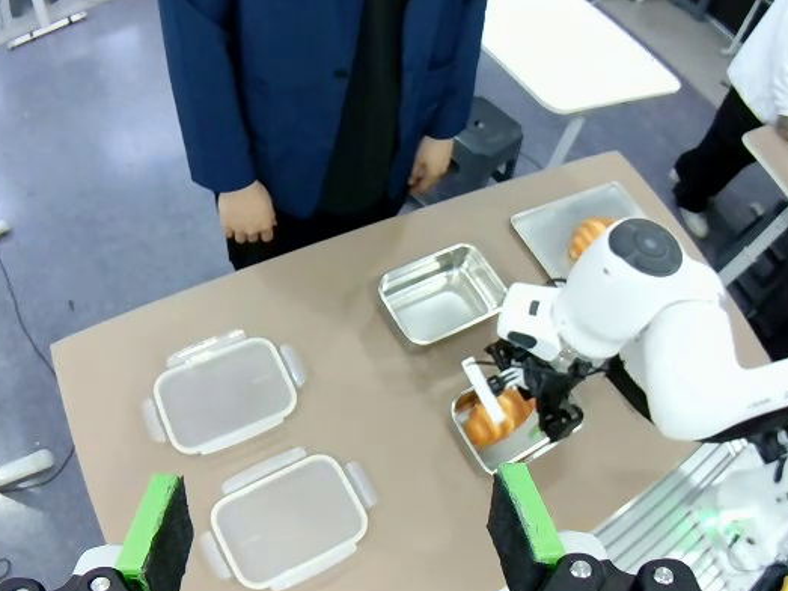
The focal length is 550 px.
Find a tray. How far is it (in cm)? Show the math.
Position in the image: (439, 294)
Edges: (391, 318), (492, 270)
Size in pixels = √((492 - 391)² + (318 - 270)²) = 112 px
Actual size ≈ 17.6 cm
Distance = focal length · actual size / size in pixels = 550 · 17.6 / 112 = 86.4 cm
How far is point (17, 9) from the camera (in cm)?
269.1
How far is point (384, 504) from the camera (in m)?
0.71
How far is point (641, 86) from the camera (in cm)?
122.2
